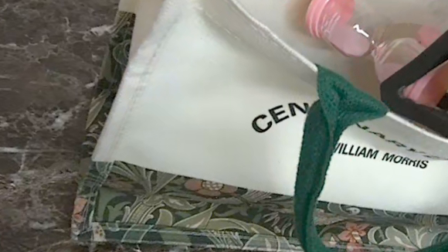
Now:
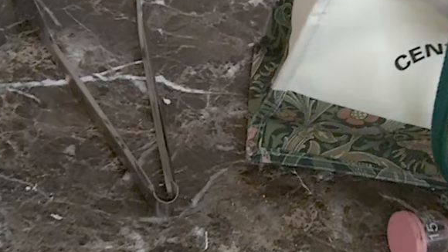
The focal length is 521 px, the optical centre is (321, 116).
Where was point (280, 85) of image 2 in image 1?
[103, 155]
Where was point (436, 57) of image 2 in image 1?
[300, 120]
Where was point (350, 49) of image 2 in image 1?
[190, 111]
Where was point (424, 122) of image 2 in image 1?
[291, 196]
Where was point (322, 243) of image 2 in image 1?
out of view
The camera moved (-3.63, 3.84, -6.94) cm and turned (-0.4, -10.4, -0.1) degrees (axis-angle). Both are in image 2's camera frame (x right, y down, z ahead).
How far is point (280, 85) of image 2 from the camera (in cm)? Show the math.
Same point in image 1: (103, 155)
Lens distortion: small
With the camera's turn undone = (103, 155) rotated by (0.4, 10.4, 0.1) degrees = (207, 149)
Parallax in x = 207 - 280 = -73 px
Pixels from centre = 207 - 321 = -114 px
Depth = (focal length × move right - pixels from centre × move ahead) / parallax = (521 × (-3.63) - (-114) × (-6.94)) / (-73) = (-1891.23 - 791.16) / (-73) = -2682.39 / (-73) = 36.7 cm
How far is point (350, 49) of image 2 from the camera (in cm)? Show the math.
Same point in image 1: (190, 111)
Lens distortion: small
With the camera's turn undone = (190, 111) rotated by (0.4, 10.4, 0.1) degrees = (287, 107)
Parallax in x = 287 - 350 = -63 px
Pixels from centre = 287 - 321 = -34 px
Depth = (focal length × move right - pixels from centre × move ahead) / parallax = (521 × (-3.63) - (-34) × (-6.94)) / (-63) = (-1891.23 - 235.96) / (-63) = -2127.19 / (-63) = 33.8 cm
